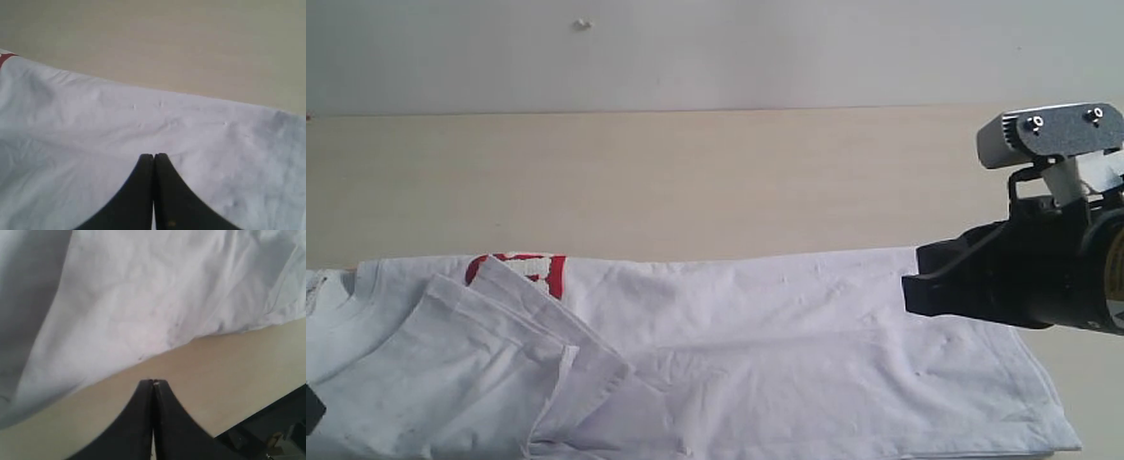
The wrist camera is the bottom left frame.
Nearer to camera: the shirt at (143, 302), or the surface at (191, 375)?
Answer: shirt at (143, 302)
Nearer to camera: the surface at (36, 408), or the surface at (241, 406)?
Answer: surface at (36, 408)
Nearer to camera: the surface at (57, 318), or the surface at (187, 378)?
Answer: surface at (57, 318)
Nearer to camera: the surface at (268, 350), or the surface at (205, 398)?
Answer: surface at (205, 398)
